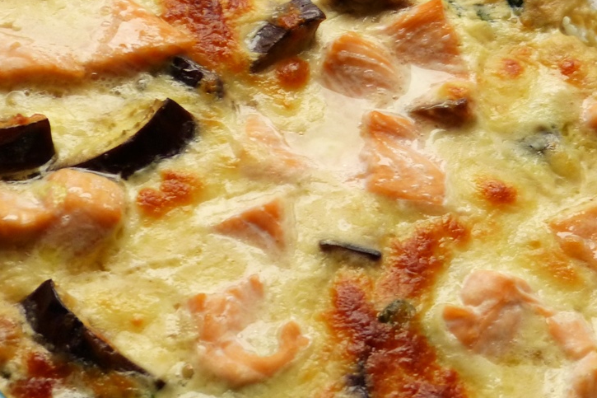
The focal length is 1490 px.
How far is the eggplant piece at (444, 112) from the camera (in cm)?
49.7
